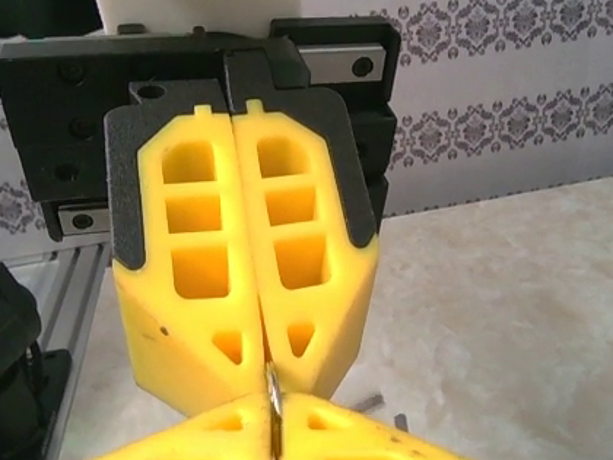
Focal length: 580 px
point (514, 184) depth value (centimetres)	80.1
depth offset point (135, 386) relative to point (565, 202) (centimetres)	-20.6
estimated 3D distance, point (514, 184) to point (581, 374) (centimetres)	38.9
